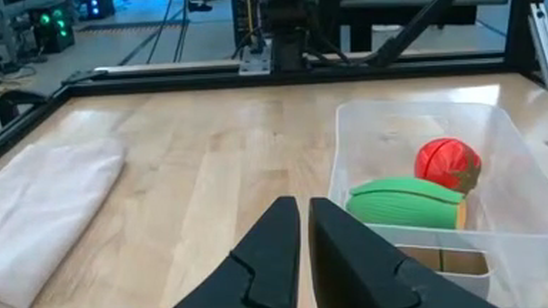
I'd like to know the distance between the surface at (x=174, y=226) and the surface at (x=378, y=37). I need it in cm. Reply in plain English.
They're about 81.1 cm apart.
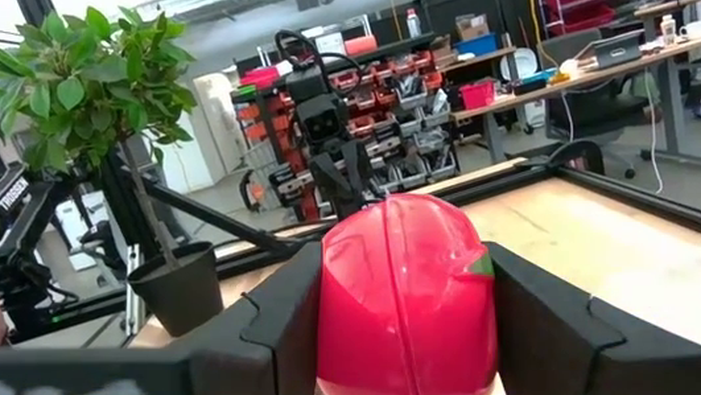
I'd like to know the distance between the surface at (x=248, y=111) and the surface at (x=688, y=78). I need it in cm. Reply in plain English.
They're about 343.5 cm apart.
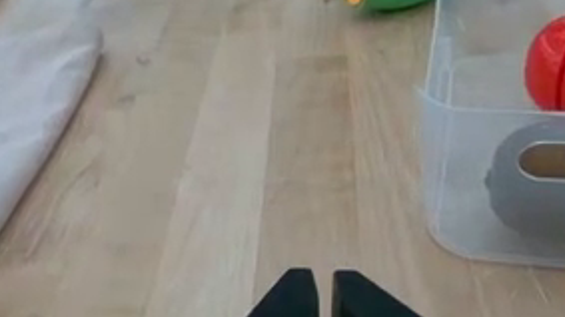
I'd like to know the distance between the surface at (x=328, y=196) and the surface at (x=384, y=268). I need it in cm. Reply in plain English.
They're about 5.6 cm apart.
